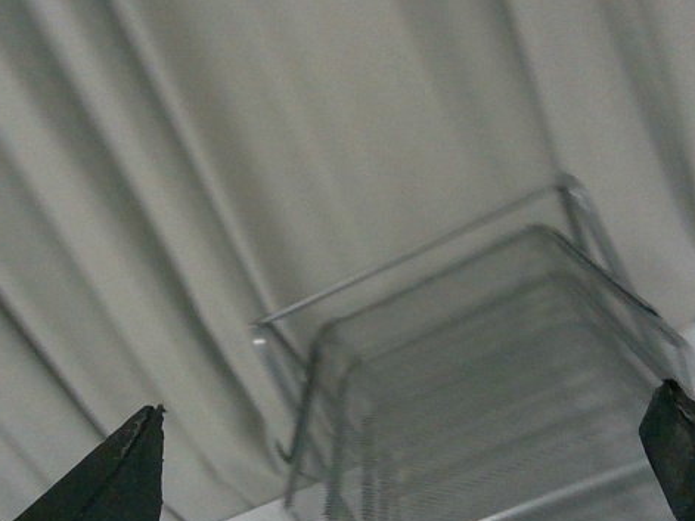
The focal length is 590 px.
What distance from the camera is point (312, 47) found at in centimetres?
52.9

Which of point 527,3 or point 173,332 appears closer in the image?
point 527,3

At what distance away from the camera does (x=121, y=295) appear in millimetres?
607

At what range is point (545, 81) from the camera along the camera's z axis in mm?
530

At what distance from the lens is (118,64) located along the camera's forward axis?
52.0 centimetres

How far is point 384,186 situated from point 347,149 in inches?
2.04

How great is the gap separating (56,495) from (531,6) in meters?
0.531

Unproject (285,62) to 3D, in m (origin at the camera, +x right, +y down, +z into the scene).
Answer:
(-0.056, -0.179, 0.534)

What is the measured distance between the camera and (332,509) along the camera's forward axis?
0.411 metres

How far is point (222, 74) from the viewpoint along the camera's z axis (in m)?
0.533

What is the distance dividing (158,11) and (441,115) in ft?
0.880

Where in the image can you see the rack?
(492, 403)

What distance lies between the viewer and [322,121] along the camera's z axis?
21.91 inches

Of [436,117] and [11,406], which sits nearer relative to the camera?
[436,117]

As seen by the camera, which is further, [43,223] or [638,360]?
[43,223]

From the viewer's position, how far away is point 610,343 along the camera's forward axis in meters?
0.541

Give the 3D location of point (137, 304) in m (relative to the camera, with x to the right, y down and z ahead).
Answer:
(-0.221, 0.047, 0.612)

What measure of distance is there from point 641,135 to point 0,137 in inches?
23.51
